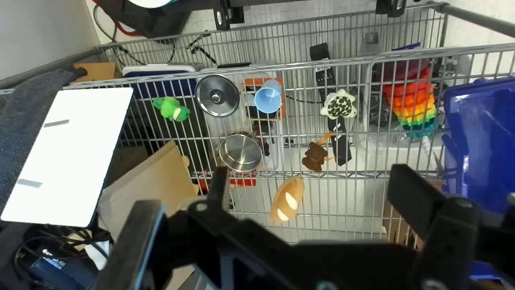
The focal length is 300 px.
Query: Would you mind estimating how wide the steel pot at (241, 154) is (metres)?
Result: 0.091 m
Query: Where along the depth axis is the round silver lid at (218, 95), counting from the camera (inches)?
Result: 23.4 in
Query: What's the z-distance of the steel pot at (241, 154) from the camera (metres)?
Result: 0.644 m
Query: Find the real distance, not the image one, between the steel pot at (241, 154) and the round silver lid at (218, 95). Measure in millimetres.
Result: 136 mm
